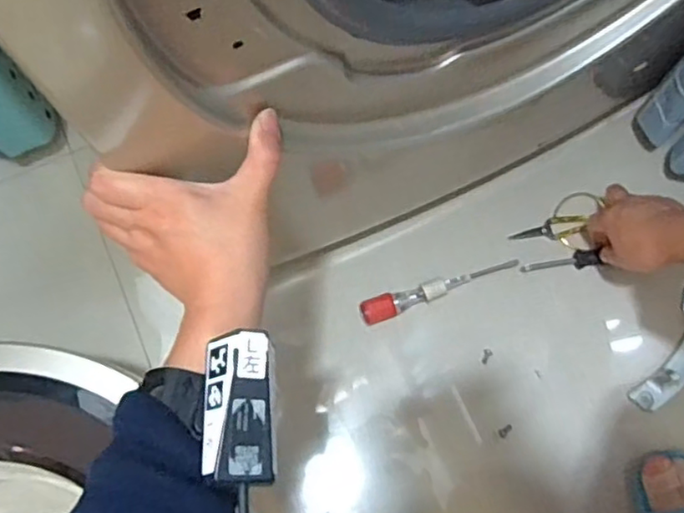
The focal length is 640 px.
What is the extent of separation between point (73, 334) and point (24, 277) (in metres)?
0.085

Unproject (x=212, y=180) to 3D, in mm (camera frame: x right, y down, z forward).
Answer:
(-78, -46, 388)

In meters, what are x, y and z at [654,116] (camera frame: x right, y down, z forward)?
(0.332, -0.149, 0.677)

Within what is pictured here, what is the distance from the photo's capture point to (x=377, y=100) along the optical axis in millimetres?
481

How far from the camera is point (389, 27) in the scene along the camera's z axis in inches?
15.04

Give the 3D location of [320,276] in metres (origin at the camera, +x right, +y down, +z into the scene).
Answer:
(-0.023, 0.022, 0.687)

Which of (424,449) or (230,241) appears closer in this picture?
(230,241)

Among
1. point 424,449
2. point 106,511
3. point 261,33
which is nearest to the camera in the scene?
point 106,511

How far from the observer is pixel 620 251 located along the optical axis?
59.4 centimetres

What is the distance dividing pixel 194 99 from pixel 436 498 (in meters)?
0.465

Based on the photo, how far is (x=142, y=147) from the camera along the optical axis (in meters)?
0.376

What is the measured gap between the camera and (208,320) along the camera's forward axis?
35.4 cm

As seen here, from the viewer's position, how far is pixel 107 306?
676 mm

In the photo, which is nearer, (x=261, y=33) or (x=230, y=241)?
(x=261, y=33)

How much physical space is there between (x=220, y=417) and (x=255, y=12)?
0.654 ft

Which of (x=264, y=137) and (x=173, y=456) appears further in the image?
(x=264, y=137)

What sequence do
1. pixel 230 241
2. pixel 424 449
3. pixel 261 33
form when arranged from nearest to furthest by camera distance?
pixel 261 33 → pixel 230 241 → pixel 424 449

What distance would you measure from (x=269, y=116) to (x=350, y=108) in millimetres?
103

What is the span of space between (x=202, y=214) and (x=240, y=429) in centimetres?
13.8

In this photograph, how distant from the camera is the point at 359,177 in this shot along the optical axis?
2.274 feet

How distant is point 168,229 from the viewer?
1.250 ft

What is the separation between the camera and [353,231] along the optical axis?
699mm

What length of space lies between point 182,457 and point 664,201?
1.627 feet
